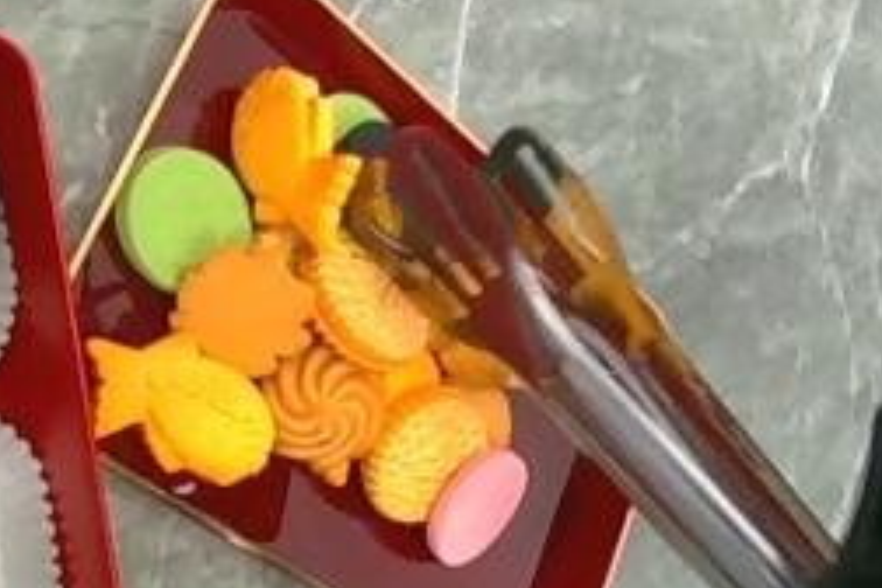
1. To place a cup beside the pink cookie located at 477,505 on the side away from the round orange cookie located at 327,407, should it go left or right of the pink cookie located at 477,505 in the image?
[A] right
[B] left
A
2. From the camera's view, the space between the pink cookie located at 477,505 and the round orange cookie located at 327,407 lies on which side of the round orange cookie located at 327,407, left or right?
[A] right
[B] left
A
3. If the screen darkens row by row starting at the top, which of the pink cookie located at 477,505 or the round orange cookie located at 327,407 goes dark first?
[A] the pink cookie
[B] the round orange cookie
B
